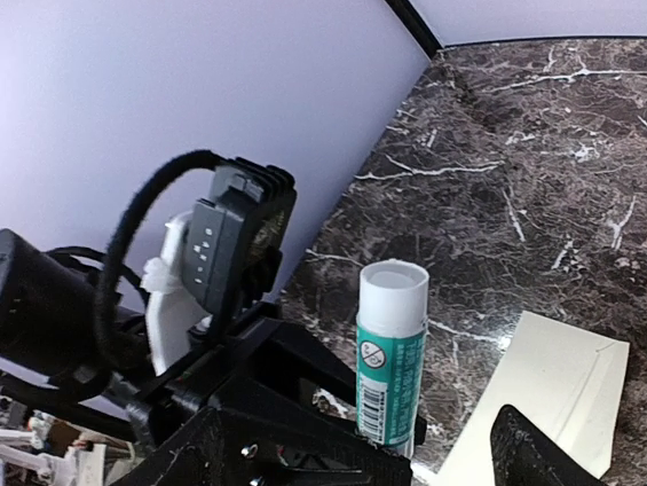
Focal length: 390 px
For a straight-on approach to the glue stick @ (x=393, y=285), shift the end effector 1.1 cm to the right and 2.2 cm up.
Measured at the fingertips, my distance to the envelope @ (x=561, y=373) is 31.6 cm.
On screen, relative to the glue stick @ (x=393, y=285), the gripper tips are lower.
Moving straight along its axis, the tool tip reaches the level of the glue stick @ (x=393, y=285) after 3.6 cm.
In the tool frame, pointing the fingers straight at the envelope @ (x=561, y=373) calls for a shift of 19.7 cm to the right and 17.7 cm down.
